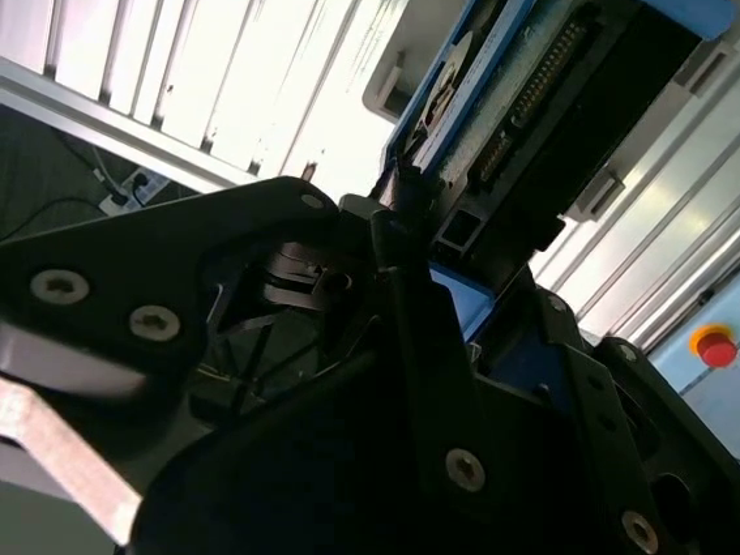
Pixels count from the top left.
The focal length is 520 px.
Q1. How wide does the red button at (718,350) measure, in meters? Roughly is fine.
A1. 0.03m

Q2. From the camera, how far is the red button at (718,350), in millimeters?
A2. 436mm

